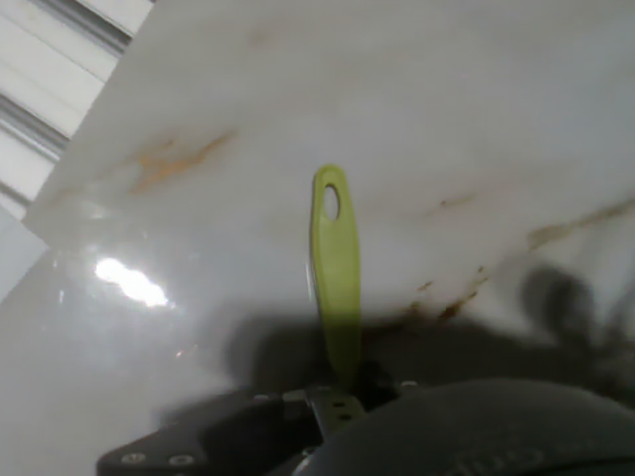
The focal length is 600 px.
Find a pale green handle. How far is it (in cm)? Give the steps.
Pixel: (335, 257)
Edges: (333, 165), (337, 374)
Size in pixels = √((337 - 333)² + (374 - 165)²) = 209 px
True size ≈ 7.7 cm
Depth = focal length × true size / size in pixels = 600 × 7.7 / 209 = 22.1 cm
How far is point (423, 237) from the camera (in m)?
0.23
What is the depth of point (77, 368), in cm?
20.8
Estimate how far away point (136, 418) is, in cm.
20.8
